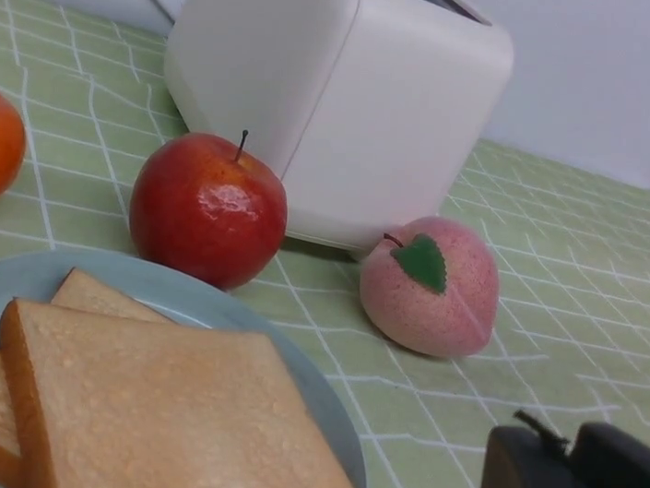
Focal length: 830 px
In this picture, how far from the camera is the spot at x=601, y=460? 10.7 cm.
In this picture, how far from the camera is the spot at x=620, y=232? 93.4 cm.
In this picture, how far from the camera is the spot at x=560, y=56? 97.4 cm.
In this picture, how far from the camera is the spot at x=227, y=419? 30.3 cm.
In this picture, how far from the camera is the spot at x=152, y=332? 32.6 cm.
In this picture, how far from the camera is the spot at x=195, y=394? 30.7 cm.
